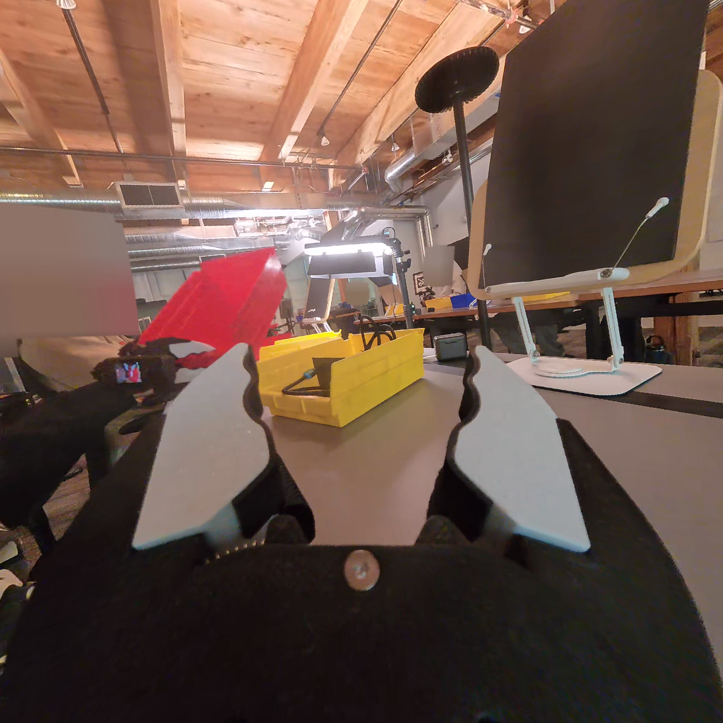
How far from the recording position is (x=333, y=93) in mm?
3662

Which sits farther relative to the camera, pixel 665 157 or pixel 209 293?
pixel 209 293

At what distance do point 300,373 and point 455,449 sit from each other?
0.58m

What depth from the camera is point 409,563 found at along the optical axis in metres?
0.05

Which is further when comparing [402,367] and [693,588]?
[402,367]

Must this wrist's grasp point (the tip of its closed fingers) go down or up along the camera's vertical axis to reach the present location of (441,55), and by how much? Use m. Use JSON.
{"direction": "up", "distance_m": 3.074}

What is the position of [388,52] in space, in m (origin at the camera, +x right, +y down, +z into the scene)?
(0.285, -3.273, 3.209)

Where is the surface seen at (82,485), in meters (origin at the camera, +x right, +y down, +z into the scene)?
(-1.937, 0.865, 2.108)

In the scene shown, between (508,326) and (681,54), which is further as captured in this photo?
(508,326)

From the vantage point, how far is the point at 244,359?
0.366 ft

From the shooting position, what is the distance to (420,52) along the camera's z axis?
3.27 meters

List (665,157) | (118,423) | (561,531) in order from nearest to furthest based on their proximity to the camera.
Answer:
1. (561,531)
2. (665,157)
3. (118,423)

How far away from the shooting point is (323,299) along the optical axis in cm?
137.4

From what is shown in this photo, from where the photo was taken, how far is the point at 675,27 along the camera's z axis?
1.159 ft

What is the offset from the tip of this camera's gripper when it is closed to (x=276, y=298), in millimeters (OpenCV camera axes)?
(-197, -139, 561)

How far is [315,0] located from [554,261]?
3.61m

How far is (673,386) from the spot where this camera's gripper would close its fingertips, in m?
0.49

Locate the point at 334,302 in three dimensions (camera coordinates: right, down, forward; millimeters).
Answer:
(-309, -675, 3476)

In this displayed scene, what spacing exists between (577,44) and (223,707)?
74.5cm

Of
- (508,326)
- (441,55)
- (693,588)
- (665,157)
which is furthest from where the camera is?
(441,55)

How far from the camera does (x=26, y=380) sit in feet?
2.81

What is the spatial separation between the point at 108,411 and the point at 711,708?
629 millimetres

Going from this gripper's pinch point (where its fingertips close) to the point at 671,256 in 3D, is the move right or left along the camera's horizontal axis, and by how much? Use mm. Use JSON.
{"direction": "right", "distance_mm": 358}

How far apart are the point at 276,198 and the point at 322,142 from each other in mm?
1081

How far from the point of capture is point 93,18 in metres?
2.38

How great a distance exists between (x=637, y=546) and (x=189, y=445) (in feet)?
0.32

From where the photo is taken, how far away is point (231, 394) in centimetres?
9.3
